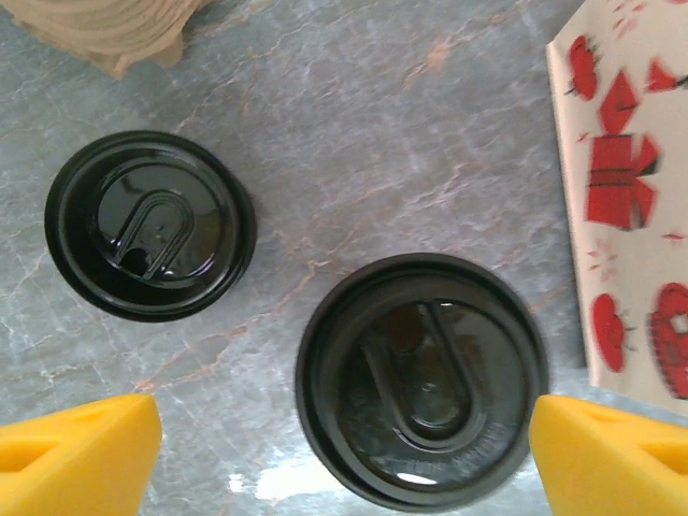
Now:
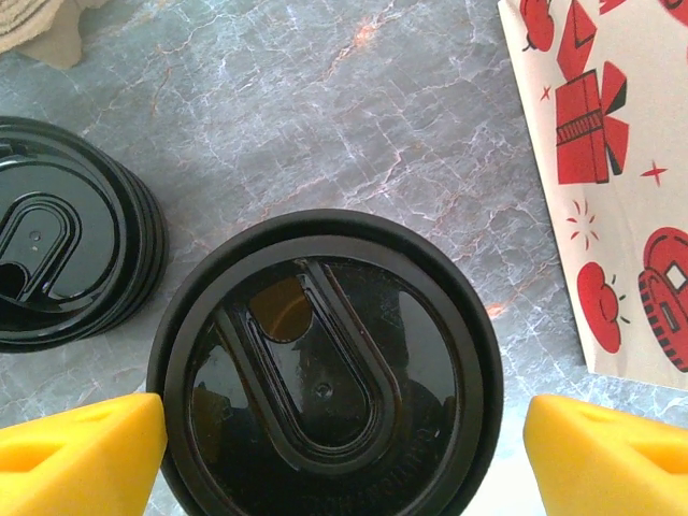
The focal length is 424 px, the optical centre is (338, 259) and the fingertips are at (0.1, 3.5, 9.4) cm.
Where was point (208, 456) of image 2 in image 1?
[349, 426]
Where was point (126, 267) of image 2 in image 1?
[234, 258]
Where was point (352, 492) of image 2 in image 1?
[445, 460]
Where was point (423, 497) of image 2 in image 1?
[493, 466]
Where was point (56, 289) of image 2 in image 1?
[171, 270]
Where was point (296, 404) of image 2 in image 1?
[409, 397]
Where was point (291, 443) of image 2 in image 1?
[405, 423]
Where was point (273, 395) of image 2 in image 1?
[395, 390]
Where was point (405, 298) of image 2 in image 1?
[493, 330]
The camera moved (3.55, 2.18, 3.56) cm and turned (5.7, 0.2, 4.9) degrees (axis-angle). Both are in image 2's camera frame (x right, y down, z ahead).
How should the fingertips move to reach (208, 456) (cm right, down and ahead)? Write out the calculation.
In image 1: (349, 426)
Lens distortion: small
With the camera's turn undone = (349, 426) rotated by (-5.7, -0.2, -4.9) degrees = (365, 475)
Parallax in x = 365 − 208 = 157 px
Pixels from centre = 365 − 338 = 27 px
Depth = (focal length × move right − pixels from centre × move ahead) / parallax = (424 × 3.55 − 27 × 3.56) / 157 = (1505.2 − 96.12) / 157 = 1409.08 / 157 = 9.0 cm
Right of the camera = (x − centre x) × depth / focal length = (208 − 338) × 9.0 / 424 = -2.8 cm
Down from the camera = (y − centre y) × depth / focal length = (456 − 259) × 9.0 / 424 = 4.2 cm
Offset = (right, down, depth) − fingertips = (-2.8, 4.2, 9.0) − (0.1, 3.5, 9.4) = (-2.9, 0.7, -0.4) cm
Between the fingers? maybe
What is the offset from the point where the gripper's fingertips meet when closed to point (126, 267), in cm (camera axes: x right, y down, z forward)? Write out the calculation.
In image 1: (234, 258)
Lens distortion: small
With the camera's turn undone = (234, 258) rotated by (-5.7, -0.2, -4.9) degrees = (234, 309)
Parallax in x = 234 − 126 = 108 px
Pixels from centre = 234 − 338 = -104 px
Depth = (focal length × move right − pixels from centre × move ahead) / parallax = (424 × 3.55 − (-104) × 3.56) / 108 = (1505.2 − (-370.24)) / 108 = 1875.44 / 108 = 17.4 cm
Right of the camera = (x − centre x) × depth / focal length = (126 − 338) × 17.4 / 424 = -8.7 cm
Down from the camera = (y − centre y) × depth / focal length = (267 − 259) × 17.4 / 424 = 0.3 cm
Offset = (right, down, depth) − fingertips = (-8.7, 0.3, 17.4) − (0.1, 3.5, 9.4) = (-8.8, -3.2, 8.0) cm
Between the fingers? no
